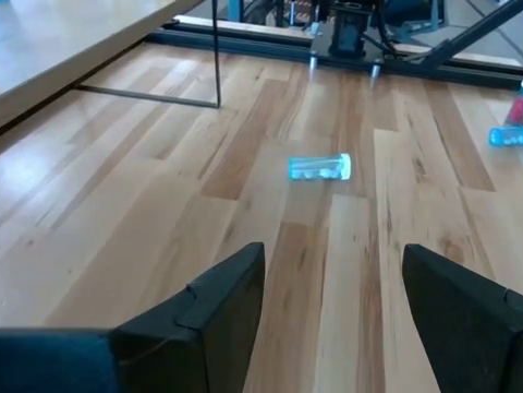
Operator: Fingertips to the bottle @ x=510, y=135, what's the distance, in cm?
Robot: 43.5 centimeters
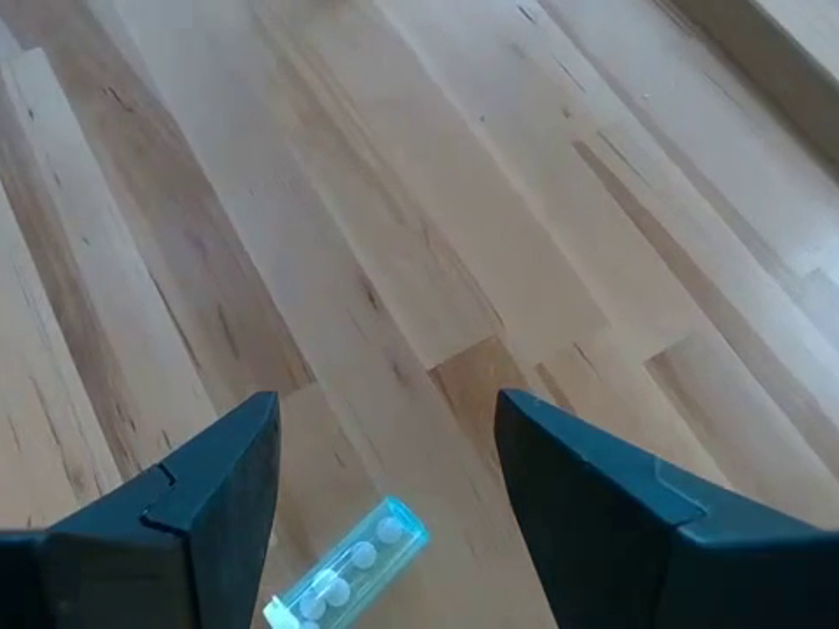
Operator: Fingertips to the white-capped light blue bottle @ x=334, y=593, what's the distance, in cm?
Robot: 13.2 centimeters
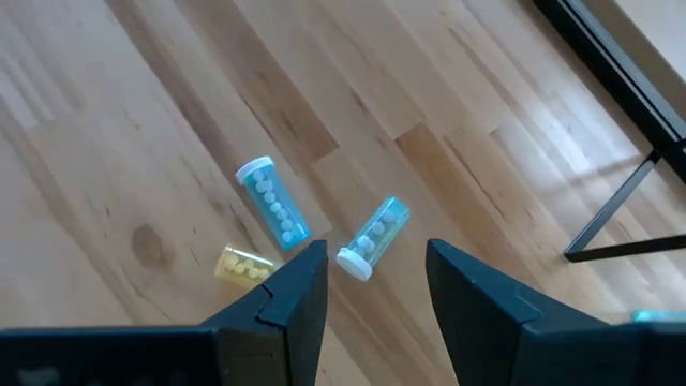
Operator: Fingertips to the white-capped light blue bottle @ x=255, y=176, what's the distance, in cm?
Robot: 15.5 centimeters
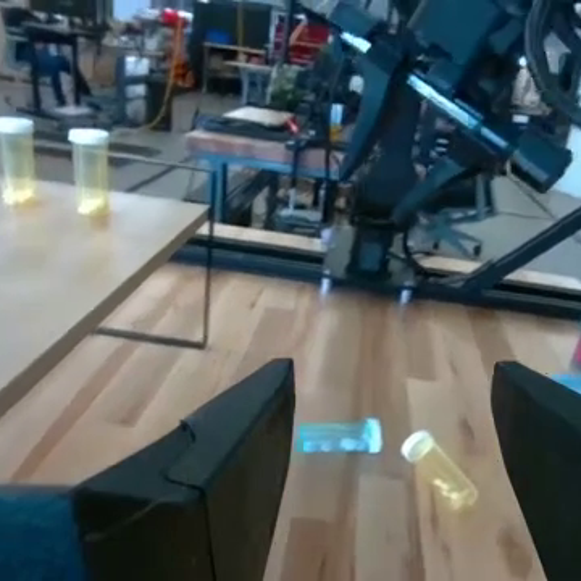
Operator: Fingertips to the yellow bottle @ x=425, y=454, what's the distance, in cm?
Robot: 32.9 centimeters
